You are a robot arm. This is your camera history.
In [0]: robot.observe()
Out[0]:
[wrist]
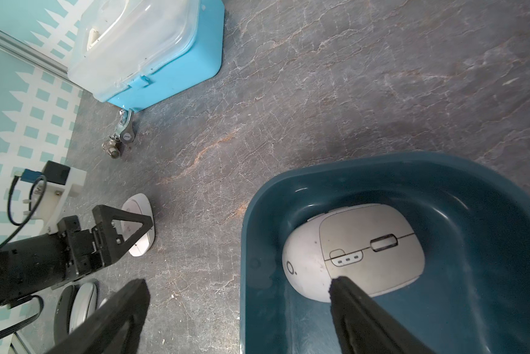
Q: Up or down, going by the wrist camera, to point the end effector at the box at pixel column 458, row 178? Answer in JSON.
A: {"value": "up"}
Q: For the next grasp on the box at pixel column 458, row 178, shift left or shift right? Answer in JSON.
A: {"value": "right"}
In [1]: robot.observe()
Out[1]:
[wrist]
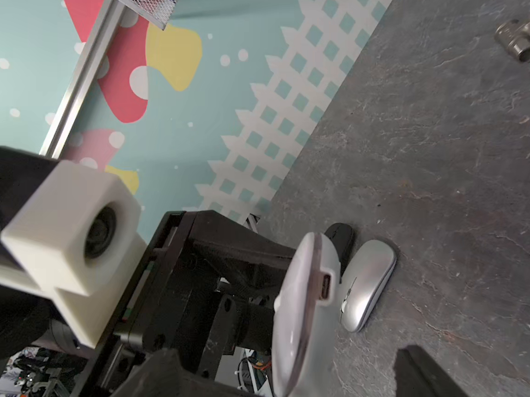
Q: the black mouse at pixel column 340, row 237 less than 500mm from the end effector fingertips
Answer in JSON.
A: {"value": true}
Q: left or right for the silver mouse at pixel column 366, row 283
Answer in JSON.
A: {"value": "right"}
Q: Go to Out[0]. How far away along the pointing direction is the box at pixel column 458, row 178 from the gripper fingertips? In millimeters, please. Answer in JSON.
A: {"value_mm": 43}
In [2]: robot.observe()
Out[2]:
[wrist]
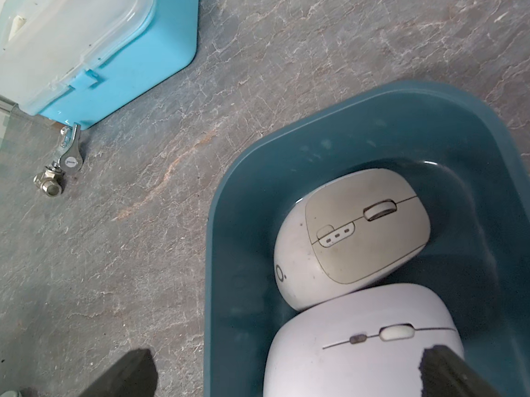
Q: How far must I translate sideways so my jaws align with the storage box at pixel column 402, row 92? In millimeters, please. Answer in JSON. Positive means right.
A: {"right_mm": 56}
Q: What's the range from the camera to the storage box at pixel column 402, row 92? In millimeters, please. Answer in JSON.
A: {"value_mm": 154}
